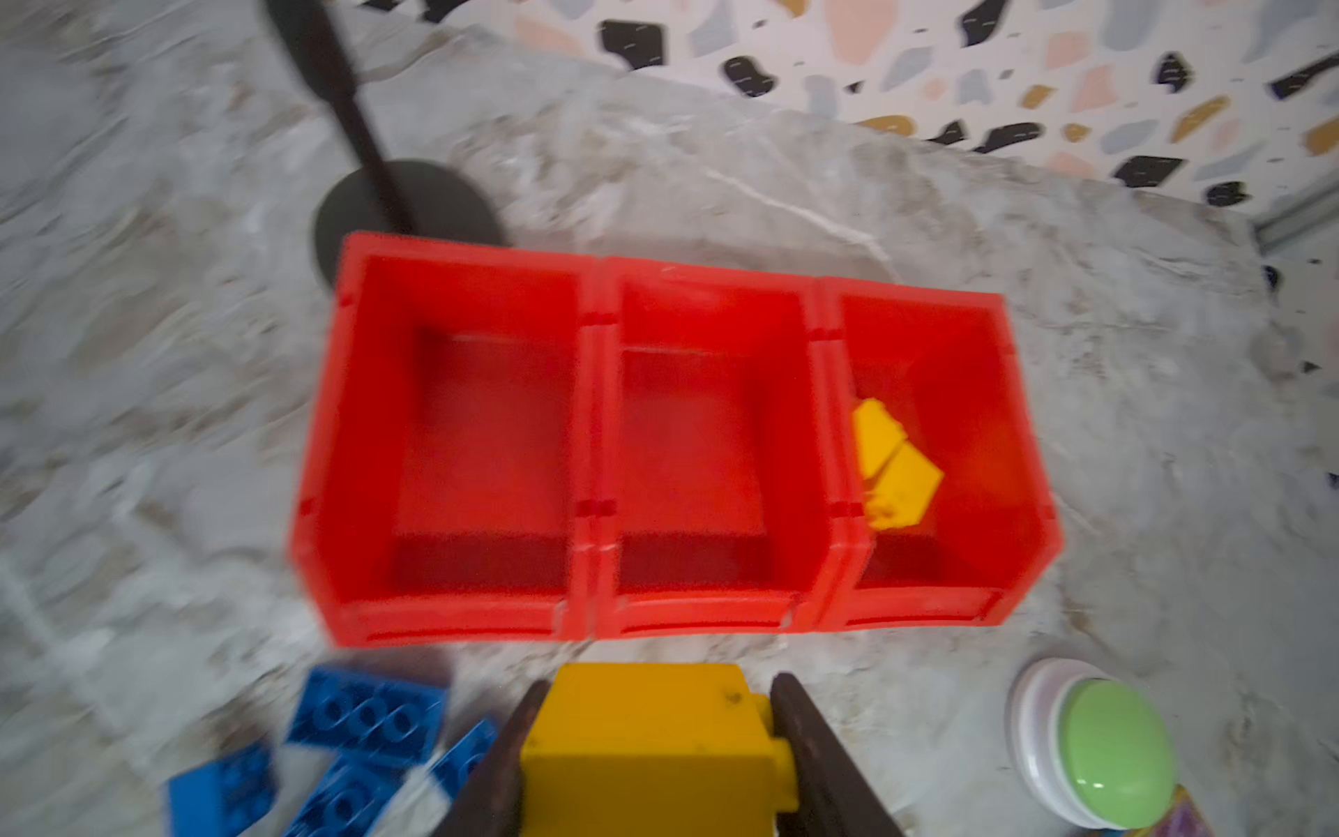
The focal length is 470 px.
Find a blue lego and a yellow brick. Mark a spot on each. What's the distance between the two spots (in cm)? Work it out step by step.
Blue lego: at (365, 716), depth ≈ 22.5 cm
Yellow brick: at (653, 754), depth ≈ 7.2 cm
Offset in the image plane ≈ 16.1 cm
Depth offset = 22.5 − 7.2 = 15.3 cm
Straight-line distance = √(offset in the image plane² + depth offset²) = √(16.1² + 15.3²) = 22.2 cm
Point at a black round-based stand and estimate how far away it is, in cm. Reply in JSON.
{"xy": [448, 207], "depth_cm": 30.5}
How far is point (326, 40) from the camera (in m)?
0.187
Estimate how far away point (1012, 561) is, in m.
0.264
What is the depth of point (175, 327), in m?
0.274
